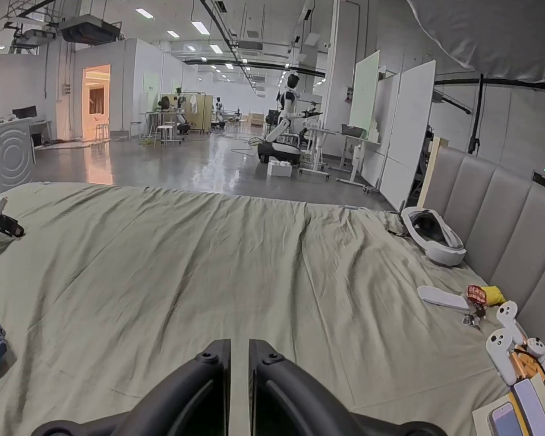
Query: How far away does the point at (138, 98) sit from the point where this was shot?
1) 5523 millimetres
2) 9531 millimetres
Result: 1
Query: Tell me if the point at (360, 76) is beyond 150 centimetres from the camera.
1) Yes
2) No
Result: 1
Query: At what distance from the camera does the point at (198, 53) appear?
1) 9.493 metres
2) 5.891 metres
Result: 2
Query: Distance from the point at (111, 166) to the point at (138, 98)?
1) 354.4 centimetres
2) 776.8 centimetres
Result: 1
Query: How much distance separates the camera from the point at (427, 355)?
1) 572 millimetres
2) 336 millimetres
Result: 2
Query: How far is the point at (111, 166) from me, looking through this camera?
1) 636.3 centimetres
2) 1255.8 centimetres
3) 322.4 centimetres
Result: 3
